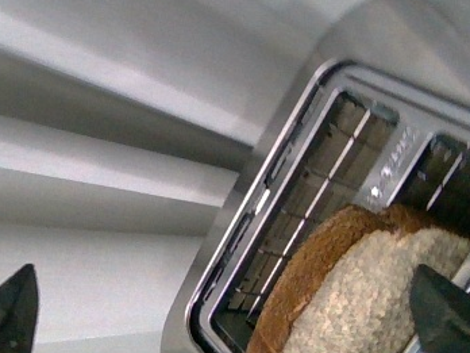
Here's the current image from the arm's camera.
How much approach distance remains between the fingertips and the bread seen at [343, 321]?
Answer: ~7.2 cm
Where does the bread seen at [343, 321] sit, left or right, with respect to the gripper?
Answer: right
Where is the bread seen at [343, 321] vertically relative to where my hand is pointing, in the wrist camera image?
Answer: 8.8 cm down
